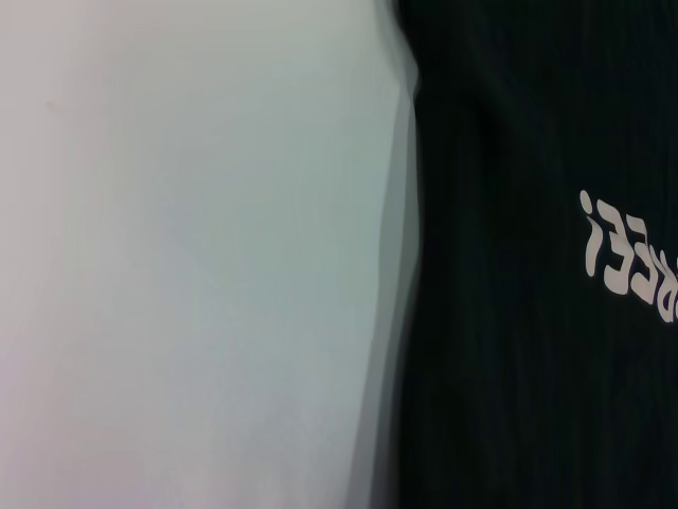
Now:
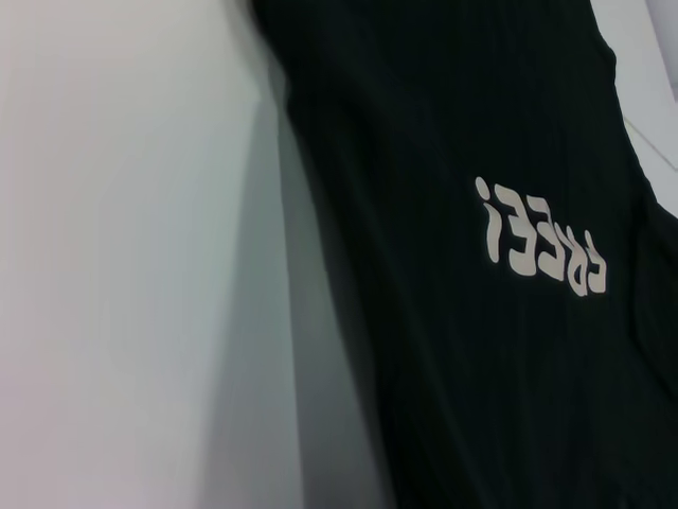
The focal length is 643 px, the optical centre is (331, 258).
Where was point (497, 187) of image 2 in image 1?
[599, 202]
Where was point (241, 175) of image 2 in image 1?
[373, 164]
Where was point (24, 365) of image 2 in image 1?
[191, 311]
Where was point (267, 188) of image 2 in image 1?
[394, 178]
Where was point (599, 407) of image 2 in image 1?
[672, 434]
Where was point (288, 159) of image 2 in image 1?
[414, 153]
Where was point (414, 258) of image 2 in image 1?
[518, 262]
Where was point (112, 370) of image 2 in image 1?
[257, 327]
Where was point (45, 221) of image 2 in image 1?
[216, 186]
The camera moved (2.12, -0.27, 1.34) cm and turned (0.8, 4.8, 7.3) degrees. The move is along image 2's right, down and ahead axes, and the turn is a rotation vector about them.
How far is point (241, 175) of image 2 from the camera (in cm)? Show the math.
Match in image 1: (373, 164)
Lens distortion: small
With the camera's turn undone = (373, 164) rotated by (-0.8, -4.8, -7.3) degrees = (308, 172)
Shift in x = 308 - 241 = 67 px
Pixels from centre = 308 - 331 = -23 px
Depth = (focal length * move right - pixels from centre * move ahead) / shift = (643 * 2.12 - (-23) * 1.34) / 67 = (1363.16 - (-30.82)) / 67 = 1393.98 / 67 = 20.8 cm
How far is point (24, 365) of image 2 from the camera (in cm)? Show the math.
Match in image 1: (191, 311)
Lens distortion: small
With the camera's turn undone = (191, 311) rotated by (-0.8, -4.8, -7.3) degrees = (142, 343)
Shift in x = 142 - 24 = 118 px
Pixels from centre = 142 - 331 = -189 px
Depth = (focal length * move right - pixels from centre * move ahead) / shift = (643 * 2.12 - (-189) * 1.34) / 118 = (1363.16 - (-253.26)) / 118 = 1616.42 / 118 = 13.7 cm
